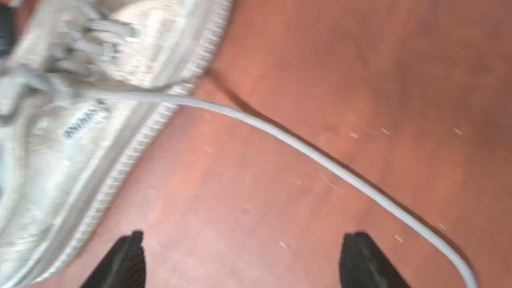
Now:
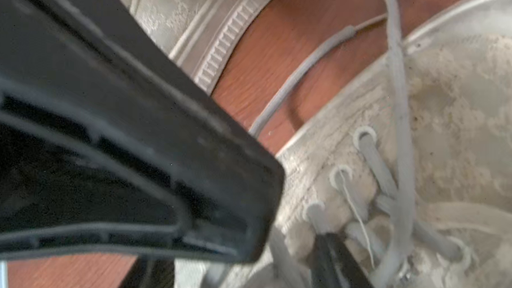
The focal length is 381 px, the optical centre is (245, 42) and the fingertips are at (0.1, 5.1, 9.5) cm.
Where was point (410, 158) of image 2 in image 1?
out of view
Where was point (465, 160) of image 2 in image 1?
out of view
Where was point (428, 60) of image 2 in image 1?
out of view
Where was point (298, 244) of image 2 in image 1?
[45, 66]
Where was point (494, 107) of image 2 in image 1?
out of view
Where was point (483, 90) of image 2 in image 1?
out of view
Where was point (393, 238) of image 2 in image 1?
[102, 39]
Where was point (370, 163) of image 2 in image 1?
[79, 8]
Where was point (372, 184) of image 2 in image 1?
[83, 17]
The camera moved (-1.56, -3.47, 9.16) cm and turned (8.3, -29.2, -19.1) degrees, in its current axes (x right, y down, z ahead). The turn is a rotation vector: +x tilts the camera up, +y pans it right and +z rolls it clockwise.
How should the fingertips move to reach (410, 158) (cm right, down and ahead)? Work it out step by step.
Same point in image 1: out of view, so can't triangulate
Depth ≈ 12.3 cm
Right of the camera ≈ 5.4 cm
Down from the camera ≈ 3.5 cm
From the fingertips = (right, down, depth) - fingertips = (5.4, 3.5, 12.3) - (0.1, 5.1, 9.5) = (5.3, -1.6, 2.8) cm
Between the fingers? no
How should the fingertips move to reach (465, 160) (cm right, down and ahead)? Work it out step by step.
Same point in image 1: out of view, so can't triangulate
Depth ≈ 12.1 cm
Right of the camera ≈ 7.0 cm
Down from the camera ≈ 3.5 cm
From the fingertips = (right, down, depth) - fingertips = (7.0, 3.5, 12.1) - (0.1, 5.1, 9.5) = (6.9, -1.6, 2.6) cm
Between the fingers? no
